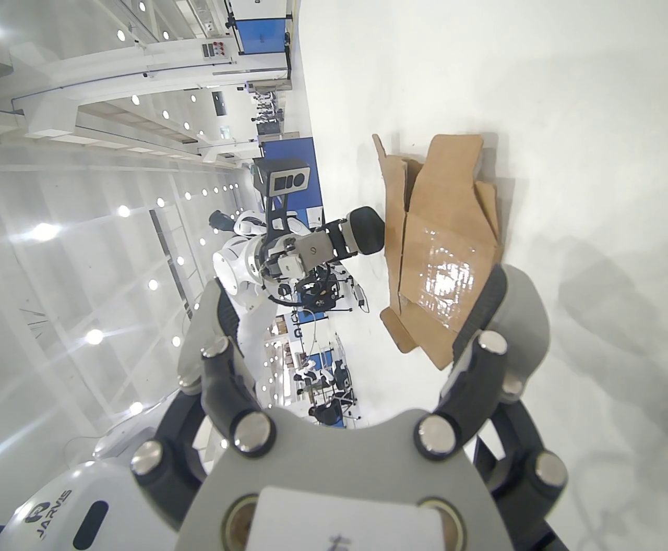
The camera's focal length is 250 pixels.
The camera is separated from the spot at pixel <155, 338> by 4.924m.
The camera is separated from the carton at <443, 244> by 0.172m.
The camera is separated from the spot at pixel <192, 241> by 6.571m.
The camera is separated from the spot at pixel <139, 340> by 4.566m.
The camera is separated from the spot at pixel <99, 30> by 3.748m.
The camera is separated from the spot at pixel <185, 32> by 5.024m.
